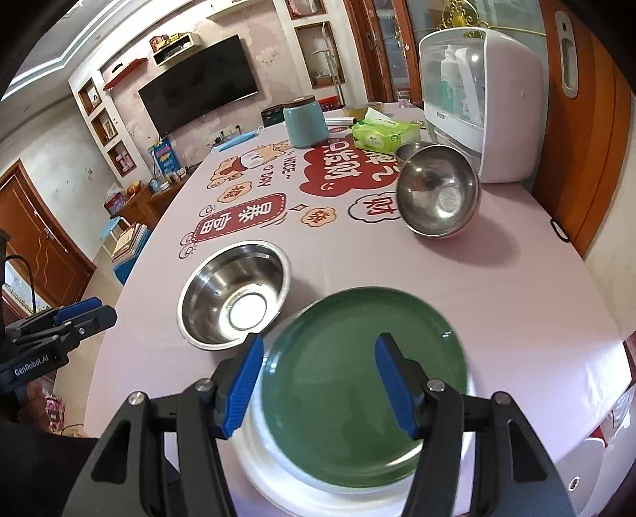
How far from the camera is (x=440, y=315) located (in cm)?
18.0

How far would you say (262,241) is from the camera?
0.295 metres

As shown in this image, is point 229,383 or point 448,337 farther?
point 448,337

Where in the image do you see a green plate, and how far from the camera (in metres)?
[364, 385], 0.181 metres

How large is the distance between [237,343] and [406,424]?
182 millimetres

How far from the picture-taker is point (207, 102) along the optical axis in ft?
5.258

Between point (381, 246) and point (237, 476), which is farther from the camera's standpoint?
point (381, 246)

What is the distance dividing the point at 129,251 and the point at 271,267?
3.927 ft

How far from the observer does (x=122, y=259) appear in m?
1.012

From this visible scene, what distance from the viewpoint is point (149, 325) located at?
0.325 metres

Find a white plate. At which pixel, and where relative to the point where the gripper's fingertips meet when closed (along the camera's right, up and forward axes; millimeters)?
[254,457], offset (-62, -135, 46)

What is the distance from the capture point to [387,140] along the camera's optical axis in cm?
43.7

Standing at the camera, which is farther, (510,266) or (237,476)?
(510,266)

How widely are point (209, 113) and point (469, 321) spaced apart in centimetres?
245.3

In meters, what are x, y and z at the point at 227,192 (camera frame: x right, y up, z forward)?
(-0.224, 0.199, 0.538)

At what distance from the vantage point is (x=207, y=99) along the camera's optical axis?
157.7cm

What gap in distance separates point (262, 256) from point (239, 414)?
0.238 metres

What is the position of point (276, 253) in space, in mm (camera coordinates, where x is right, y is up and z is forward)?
(-49, 23, 277)

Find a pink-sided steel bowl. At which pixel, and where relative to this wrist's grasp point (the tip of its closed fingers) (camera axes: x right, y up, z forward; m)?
(437, 193), offset (0.158, 0.145, 0.159)

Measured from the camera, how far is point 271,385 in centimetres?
20.0
